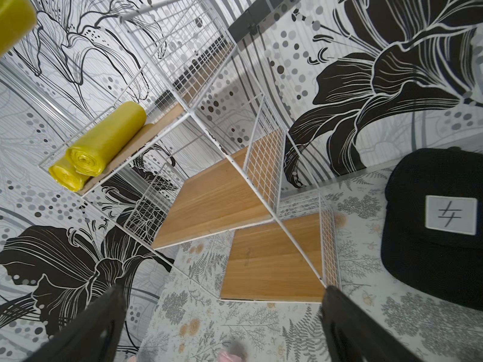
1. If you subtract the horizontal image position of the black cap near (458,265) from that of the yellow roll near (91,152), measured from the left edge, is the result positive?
no
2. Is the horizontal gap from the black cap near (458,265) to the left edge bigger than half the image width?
yes
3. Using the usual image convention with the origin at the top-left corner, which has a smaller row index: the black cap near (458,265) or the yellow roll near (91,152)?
the yellow roll
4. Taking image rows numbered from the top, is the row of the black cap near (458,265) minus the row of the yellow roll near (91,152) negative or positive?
positive
